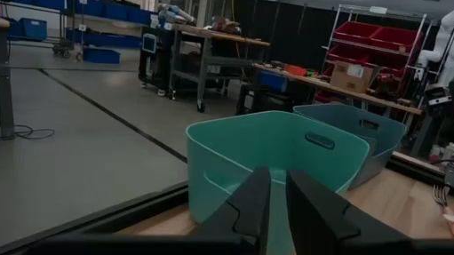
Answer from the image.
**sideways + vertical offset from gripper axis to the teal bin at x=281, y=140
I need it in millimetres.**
right: 36, down: 146

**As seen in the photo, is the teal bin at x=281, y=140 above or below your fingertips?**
above

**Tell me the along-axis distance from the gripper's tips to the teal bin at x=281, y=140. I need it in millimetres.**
418

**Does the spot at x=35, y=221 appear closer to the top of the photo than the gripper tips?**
no

